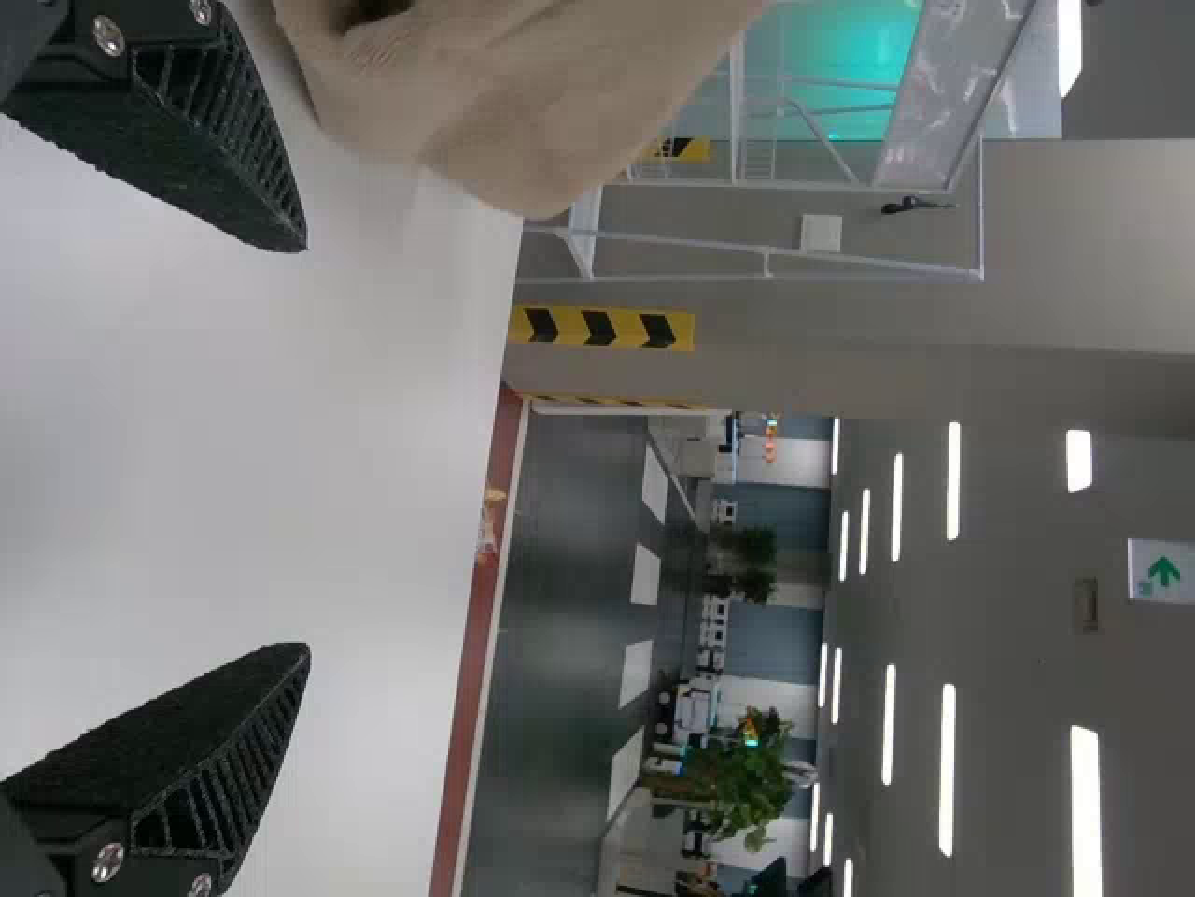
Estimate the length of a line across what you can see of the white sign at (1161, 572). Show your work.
Physical span ≈ 22.1 cm
Endpoints: (1161, 541), (1161, 600)
Span in pixels = 600 - 541 = 59 px
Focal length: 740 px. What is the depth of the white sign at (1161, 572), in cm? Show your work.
Depth = focal length * physical span / span in pixels = 740 * 22.1 / 59 = 277.2 cm
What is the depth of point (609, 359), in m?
2.549
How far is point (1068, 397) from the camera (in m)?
2.403
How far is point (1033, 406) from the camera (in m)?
2.530
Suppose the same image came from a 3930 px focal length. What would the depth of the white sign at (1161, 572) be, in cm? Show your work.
Depth = focal length * physical span / span in pixels = 3930 * 22.1 / 59 = 1472.1 cm
